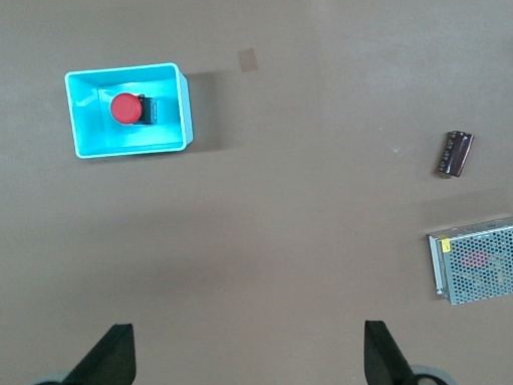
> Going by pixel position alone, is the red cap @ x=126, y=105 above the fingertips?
Yes.
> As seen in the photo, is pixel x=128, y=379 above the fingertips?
No.
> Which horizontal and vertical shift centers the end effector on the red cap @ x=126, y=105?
Shift it 0.174 m to the left and 0.132 m up.
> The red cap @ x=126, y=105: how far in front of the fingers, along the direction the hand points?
Close to 0.325 m.
